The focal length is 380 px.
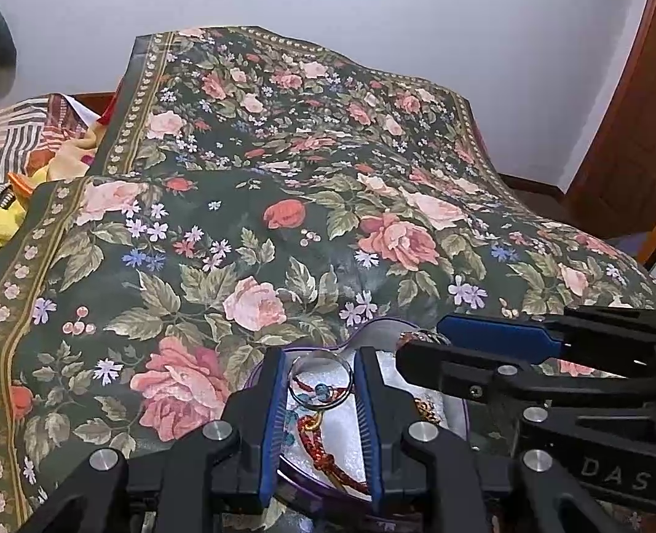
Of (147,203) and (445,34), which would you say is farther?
(445,34)

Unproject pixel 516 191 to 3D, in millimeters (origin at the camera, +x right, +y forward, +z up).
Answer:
(1129, 2038, 448)

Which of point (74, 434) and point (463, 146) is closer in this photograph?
point (74, 434)

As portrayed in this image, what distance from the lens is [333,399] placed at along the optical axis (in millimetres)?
155

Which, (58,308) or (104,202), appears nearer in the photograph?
(58,308)

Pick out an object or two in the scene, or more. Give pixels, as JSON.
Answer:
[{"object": "silver ring", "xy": [322, 382]}, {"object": "red cord", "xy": [322, 452]}]

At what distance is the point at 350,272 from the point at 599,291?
231 mm

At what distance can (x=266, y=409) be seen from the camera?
0.282ft

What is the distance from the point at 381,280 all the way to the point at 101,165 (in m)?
0.367

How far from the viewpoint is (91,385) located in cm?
14.1

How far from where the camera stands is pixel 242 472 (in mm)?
69

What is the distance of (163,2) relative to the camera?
3.378 feet

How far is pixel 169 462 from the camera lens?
6.6 centimetres

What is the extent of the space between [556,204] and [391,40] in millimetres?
1507

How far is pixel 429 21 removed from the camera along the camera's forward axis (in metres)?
1.299

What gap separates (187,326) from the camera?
0.609 feet

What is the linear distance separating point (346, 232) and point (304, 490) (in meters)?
0.161

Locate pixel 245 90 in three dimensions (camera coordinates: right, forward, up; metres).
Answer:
(-0.136, 0.570, 0.292)
